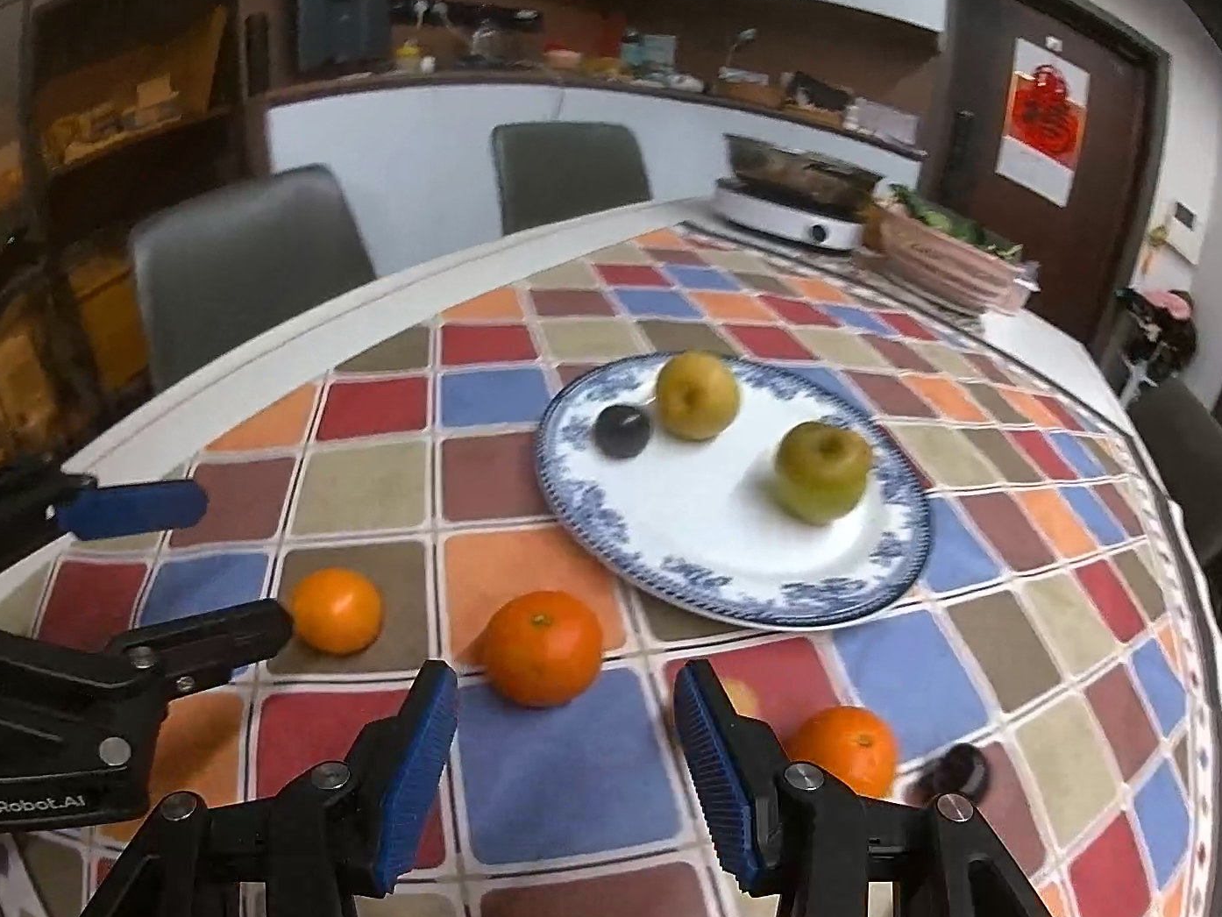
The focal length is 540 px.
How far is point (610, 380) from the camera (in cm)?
31.9
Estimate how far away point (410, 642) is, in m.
0.20
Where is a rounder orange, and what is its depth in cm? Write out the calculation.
Position in the image: (543, 646)
Edges: (493, 689), (591, 609)
Span in the image = √((591 - 493)² + (689 - 609)²) = 127 px
True span ≈ 4.2 cm
Depth = focal length × true span / span in the image = 540 × 4.2 / 127 = 17.9 cm
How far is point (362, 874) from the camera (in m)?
0.06
